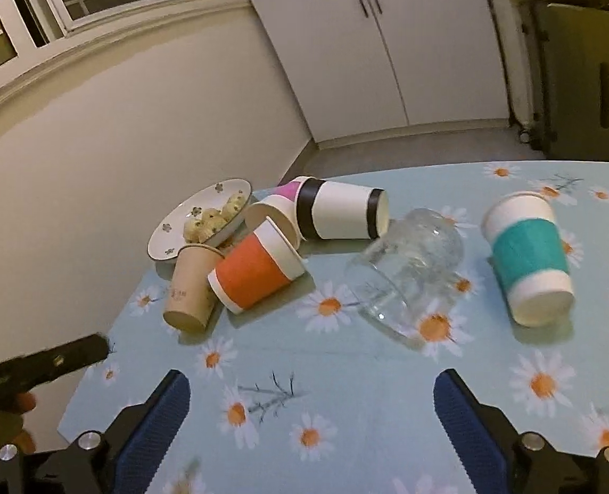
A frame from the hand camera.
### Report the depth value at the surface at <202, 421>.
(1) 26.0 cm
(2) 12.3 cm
1

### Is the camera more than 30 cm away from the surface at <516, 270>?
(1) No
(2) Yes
1

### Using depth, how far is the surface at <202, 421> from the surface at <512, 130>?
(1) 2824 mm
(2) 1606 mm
2

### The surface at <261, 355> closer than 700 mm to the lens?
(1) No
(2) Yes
2

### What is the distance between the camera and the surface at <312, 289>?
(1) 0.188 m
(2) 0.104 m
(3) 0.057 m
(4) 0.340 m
4

